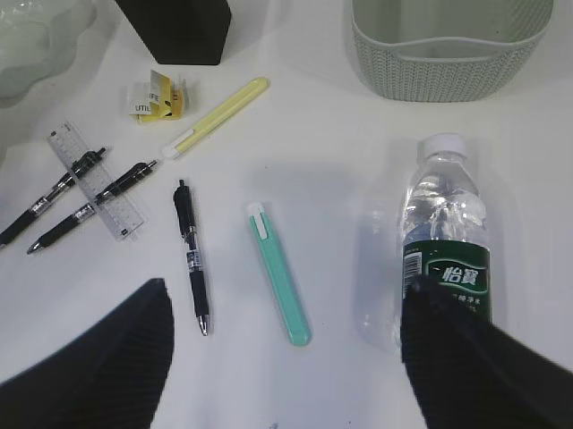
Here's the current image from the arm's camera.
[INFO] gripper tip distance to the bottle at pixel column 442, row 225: 22.1 cm.
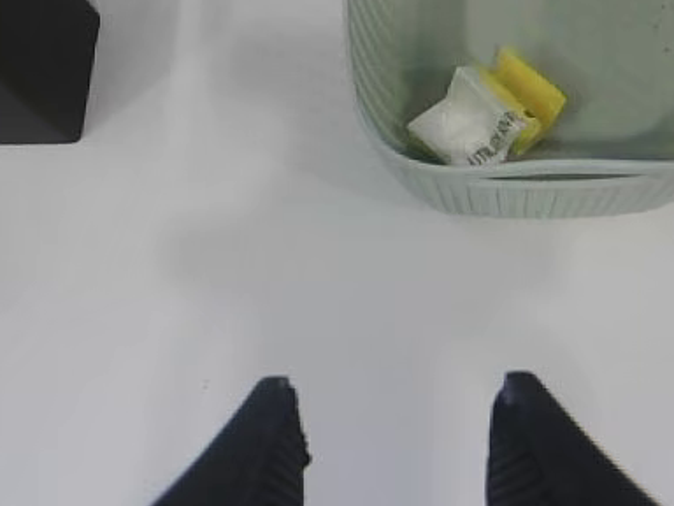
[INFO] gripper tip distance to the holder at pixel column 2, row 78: 29.8 cm.
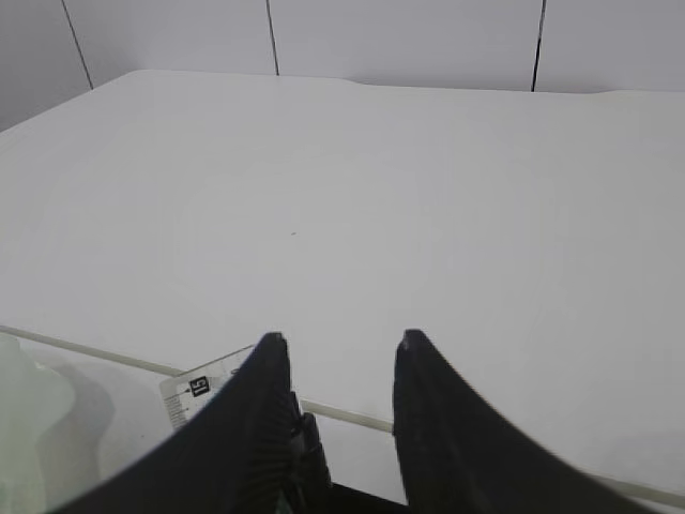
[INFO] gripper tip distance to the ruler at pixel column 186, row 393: 6.2 cm.
